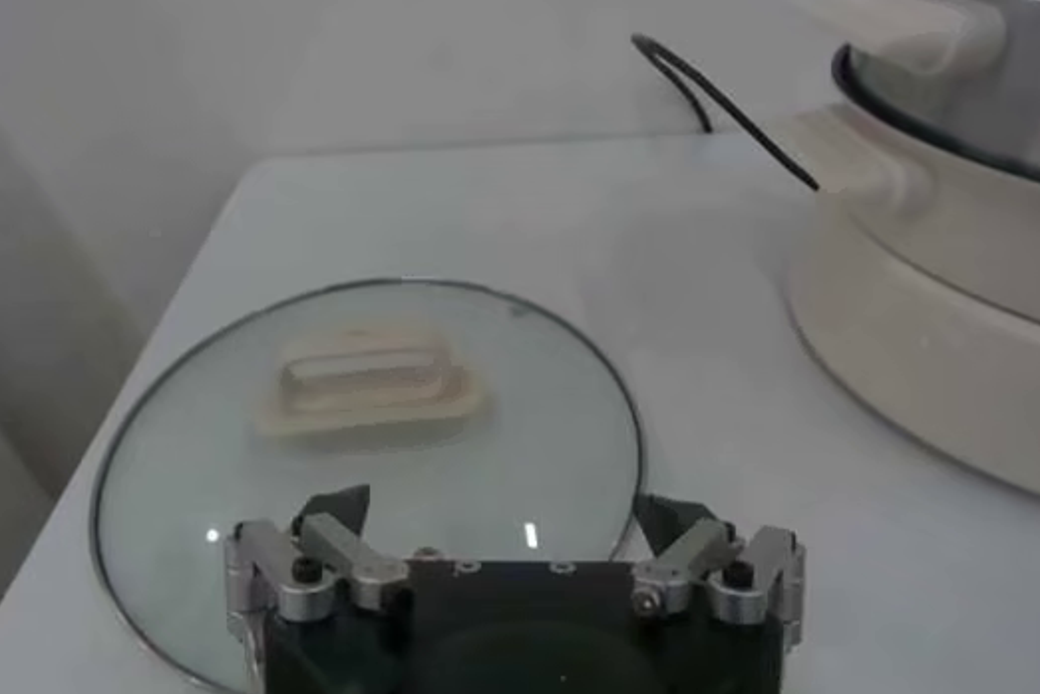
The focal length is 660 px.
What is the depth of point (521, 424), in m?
0.35
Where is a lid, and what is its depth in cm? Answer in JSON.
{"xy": [480, 422], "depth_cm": 35.6}
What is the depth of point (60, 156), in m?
0.63
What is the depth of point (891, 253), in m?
0.31
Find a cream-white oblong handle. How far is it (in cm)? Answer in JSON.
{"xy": [869, 177], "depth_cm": 28.7}
